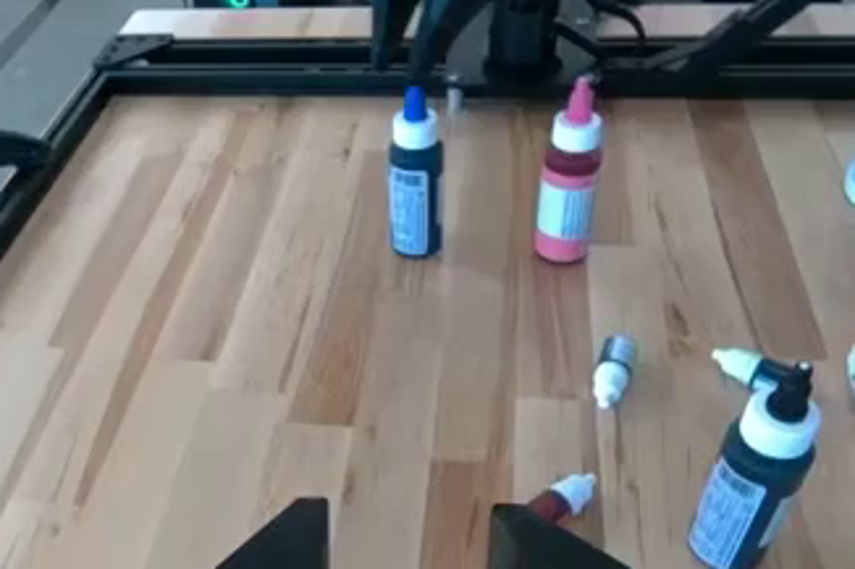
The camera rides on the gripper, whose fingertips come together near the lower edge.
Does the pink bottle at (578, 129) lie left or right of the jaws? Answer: Right.
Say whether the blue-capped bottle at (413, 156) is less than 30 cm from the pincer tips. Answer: No.
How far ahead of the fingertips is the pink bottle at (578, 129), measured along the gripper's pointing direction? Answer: 41.7 cm.
